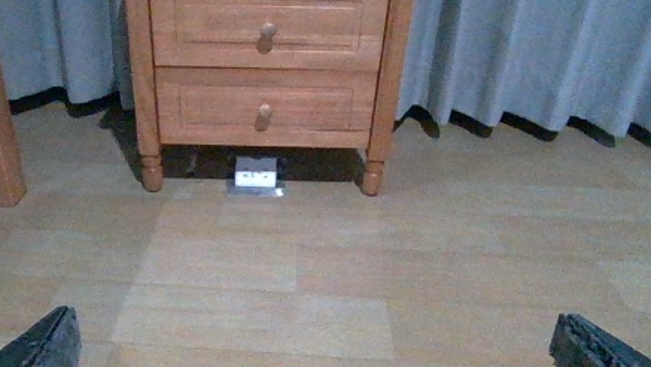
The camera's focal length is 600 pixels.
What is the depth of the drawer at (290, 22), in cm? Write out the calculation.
True size ≈ 36.3 cm
Edges: (153, 19), (385, 25)
Size in pixels = sqrt((385 - 153)^2 + (25 - 19)^2) = 232 px
Distance = focal length * true size / size in pixels = 600 * 36.3 / 232 = 93.9 cm
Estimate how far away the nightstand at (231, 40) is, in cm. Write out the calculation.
True size ≈ 43.6 cm
Edges: (130, 38), (406, 44)
Size in pixels = sqrt((406 - 130)^2 + (44 - 38)^2) = 276 px
Distance = focal length * true size / size in pixels = 600 * 43.6 / 276 = 94.8 cm
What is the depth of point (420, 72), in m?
1.273
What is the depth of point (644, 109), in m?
1.302
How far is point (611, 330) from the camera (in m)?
0.851
